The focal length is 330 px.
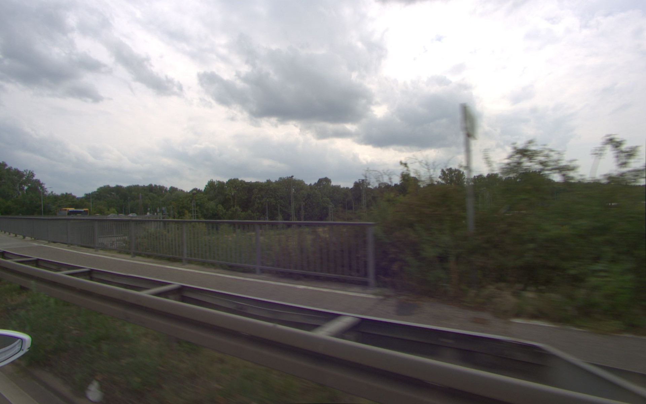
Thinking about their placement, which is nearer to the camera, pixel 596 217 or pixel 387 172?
pixel 596 217

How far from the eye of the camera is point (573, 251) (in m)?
4.09

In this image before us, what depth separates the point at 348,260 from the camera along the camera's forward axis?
19.4ft

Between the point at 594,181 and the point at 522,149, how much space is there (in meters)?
1.07

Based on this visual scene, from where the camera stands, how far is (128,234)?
9129 millimetres

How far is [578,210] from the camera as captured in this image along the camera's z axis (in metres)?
4.55

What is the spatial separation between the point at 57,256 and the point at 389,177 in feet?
32.7

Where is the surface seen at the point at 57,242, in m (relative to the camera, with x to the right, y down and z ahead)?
(-10.36, 1.28, 12.88)

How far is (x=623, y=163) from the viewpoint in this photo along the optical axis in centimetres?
563

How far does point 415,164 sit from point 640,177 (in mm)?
6089

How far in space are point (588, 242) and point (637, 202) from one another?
0.75 metres

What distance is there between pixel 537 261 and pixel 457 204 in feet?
4.47

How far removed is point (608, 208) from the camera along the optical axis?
4.37 meters

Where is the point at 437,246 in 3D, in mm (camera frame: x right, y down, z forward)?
(1680, 550, 4879)

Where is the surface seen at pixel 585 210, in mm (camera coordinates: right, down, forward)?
(3439, 35, 4336)

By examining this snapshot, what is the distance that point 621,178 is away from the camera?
4657 millimetres

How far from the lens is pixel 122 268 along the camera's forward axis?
7.59 metres

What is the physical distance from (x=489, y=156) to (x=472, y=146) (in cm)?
54

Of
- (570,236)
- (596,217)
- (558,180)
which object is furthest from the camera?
(558,180)

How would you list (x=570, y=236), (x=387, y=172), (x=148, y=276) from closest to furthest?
1. (x=570, y=236)
2. (x=148, y=276)
3. (x=387, y=172)

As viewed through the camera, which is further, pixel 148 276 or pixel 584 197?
pixel 148 276

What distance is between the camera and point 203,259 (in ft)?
28.1

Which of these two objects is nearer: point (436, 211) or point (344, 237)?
point (436, 211)
